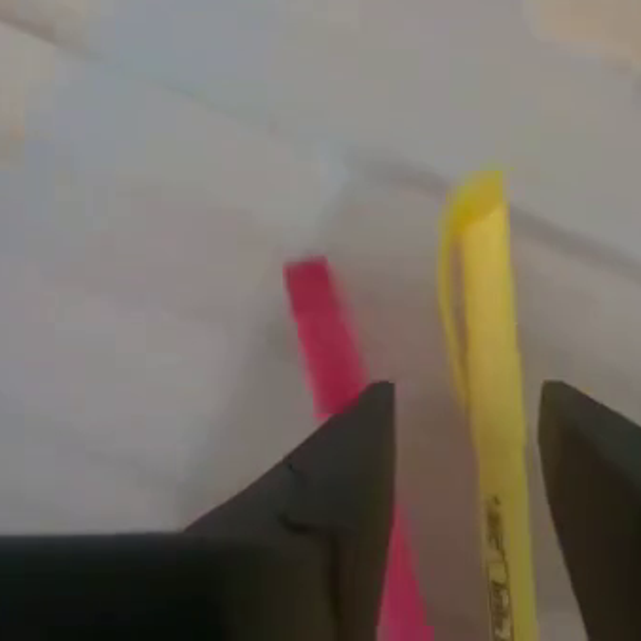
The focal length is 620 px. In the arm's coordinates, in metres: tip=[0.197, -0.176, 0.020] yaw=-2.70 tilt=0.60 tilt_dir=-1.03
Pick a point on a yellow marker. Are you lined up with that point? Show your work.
Yellow marker: pixel (484, 365)
Where the gripper would land if lowered straight down: (470, 416)
Offset right in the image ≈ 0.004 m
Offset up in the image ≈ 0.010 m
Image right, in the arm's axes = (cos(yaw), sin(yaw)) = (cos(-2.70), sin(-2.70)) = (-0.904, -0.427)
Image up, in the arm's axes = (-sin(yaw), cos(yaw)) = (0.427, -0.904)
Move = offset right × image right + offset up × image up = 0.004 × (-0.904, -0.427) + 0.010 × (0.427, -0.904) = (0.001, -0.011) m
Goal = tip + move = (0.197, -0.176) + (0.001, -0.011) = (0.198, -0.187) m
Distance to move = √(0.001² + (-0.011)²) = 0.011 m
Lined up (within 0.02 m)? 0.011 < 0.02, so yes
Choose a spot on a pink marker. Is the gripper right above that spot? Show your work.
Pink marker: pixel (325, 327)
Where the gripper would land if lowered straight down: (470, 416)
Offset right in the image ≈ -0.034 m
Offset up in the image ≈ 0.022 m
Image right, in the arm's axes = (cos(yaw), sin(yaw)) = (cos(-2.70), sin(-2.70)) = (-0.904, -0.427)
Image up, in the arm's axes = (-sin(yaw), cos(yaw)) = (0.427, -0.904)
Move = offset right × image right + offset up × image up = -0.034 × (-0.904, -0.427) + 0.022 × (0.427, -0.904) = (0.040, -0.005) m
Goal = tip + move = (0.197, -0.176) + (0.040, -0.005) = (0.237, -0.181) m
Distance to move = √(0.040² + (-0.005)²) = 0.040 m
Lined up (within 0.02 m)? 0.040 ≥ 0.02, so no
